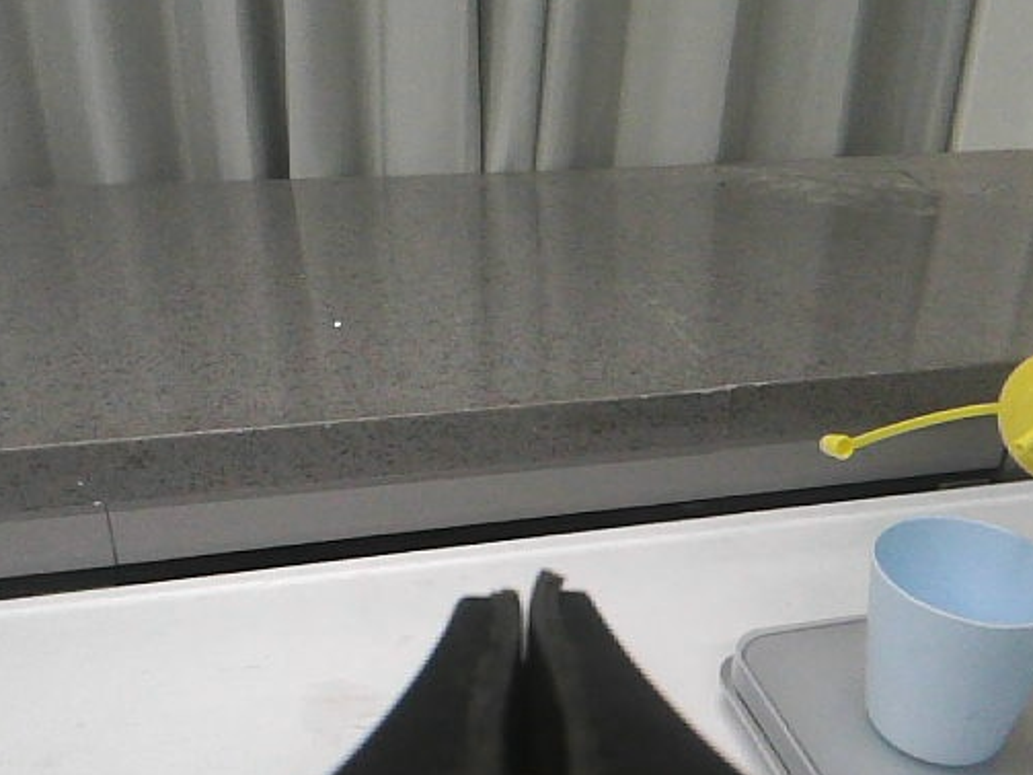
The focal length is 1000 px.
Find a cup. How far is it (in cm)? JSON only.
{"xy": [968, 599], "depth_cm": 42.8}
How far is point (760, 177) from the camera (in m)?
1.141
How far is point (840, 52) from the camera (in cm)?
120.2
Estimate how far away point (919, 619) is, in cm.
38.2
